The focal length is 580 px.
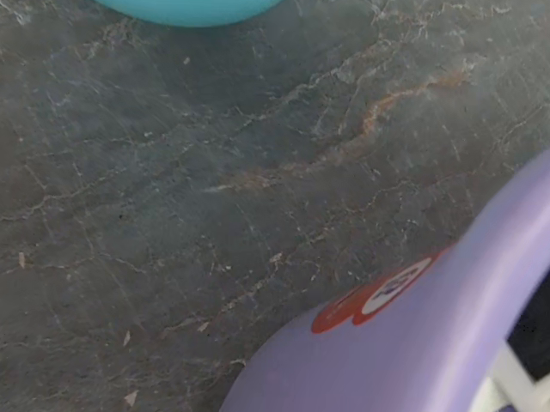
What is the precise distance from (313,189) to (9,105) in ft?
0.475

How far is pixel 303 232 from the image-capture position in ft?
0.960

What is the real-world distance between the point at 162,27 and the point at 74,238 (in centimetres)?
11.3

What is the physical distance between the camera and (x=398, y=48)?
345mm

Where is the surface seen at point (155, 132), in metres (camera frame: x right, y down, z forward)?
(-0.056, -0.031, 0.293)

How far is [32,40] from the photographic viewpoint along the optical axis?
29.5cm

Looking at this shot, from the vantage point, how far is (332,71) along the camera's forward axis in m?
0.329

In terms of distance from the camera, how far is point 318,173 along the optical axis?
0.306m

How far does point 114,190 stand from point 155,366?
0.258 ft

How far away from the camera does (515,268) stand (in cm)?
7.0

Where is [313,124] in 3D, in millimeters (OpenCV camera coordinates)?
(22, -38, 315)

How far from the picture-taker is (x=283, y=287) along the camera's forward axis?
280mm

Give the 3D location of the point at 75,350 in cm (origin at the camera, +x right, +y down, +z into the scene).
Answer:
(-8.4, 6.0, 25.0)

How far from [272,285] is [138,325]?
0.065 metres

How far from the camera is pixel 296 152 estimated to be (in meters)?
0.307

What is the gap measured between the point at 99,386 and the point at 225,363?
55mm

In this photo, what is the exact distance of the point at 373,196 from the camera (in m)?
0.308
